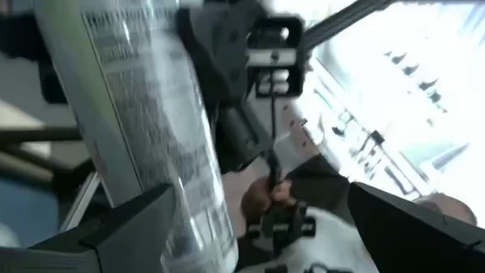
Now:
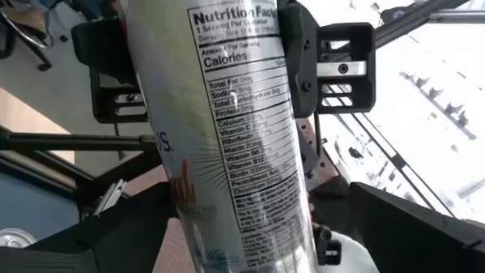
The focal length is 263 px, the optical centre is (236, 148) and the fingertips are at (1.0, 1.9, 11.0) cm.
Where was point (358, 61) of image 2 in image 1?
[288, 52]
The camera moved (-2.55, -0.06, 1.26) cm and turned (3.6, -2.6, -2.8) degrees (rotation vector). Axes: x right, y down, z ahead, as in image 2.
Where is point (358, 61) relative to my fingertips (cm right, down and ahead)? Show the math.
Match in image 1: (288, 52)
Lens distortion: small
Without the rotation = (288, 52) rotated by (-3.6, 2.6, 2.8) degrees = (304, 72)
Parallax in x = 304 - 358 = -54 px
Pixels from centre = 304 - 236 = 68 px
Depth = (focal length * move right - pixels from centre * move ahead) / parallax = (263 * (-2.55) - 68 * 1.26) / (-54) = (-670.65 - 85.68) / (-54) = -756.33 / (-54) = 14.0 cm
Right of the camera = (x - centre x) * depth / focal length = (358 - 236) * 14.0 / 263 = 6.5 cm
Down from the camera = (y - centre y) * depth / focal length = (61 - 148) * 14.0 / 263 = -4.6 cm
From the fingertips = (right, down, depth) - fingertips = (6.5, -4.6, 14.0) - (1.0, 1.9, 11.0) = (5.5, -6.5, 3.0) cm
Is that point where the fingertips would close? no
